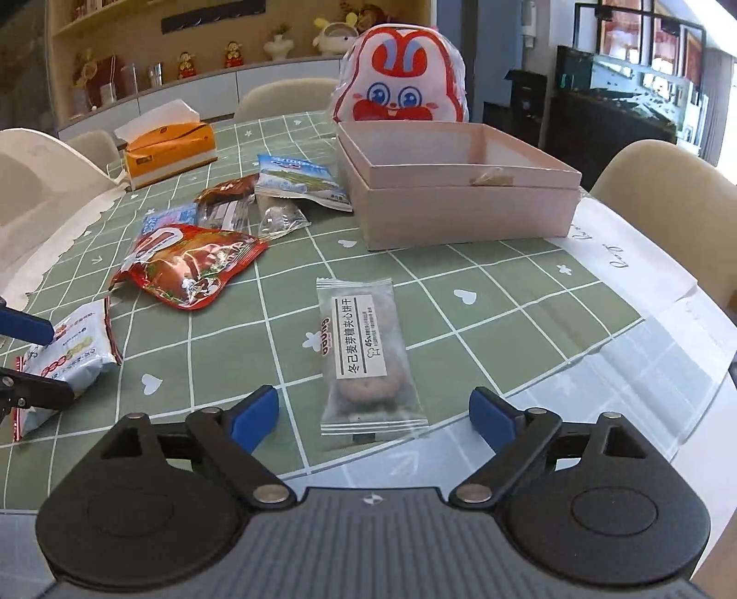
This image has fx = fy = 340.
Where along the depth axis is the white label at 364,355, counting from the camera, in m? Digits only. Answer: 0.175
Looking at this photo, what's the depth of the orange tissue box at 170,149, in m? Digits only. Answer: 0.430
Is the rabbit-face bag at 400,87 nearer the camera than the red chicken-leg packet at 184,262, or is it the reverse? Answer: red chicken-leg packet
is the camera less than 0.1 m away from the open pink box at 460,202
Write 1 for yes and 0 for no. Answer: 0
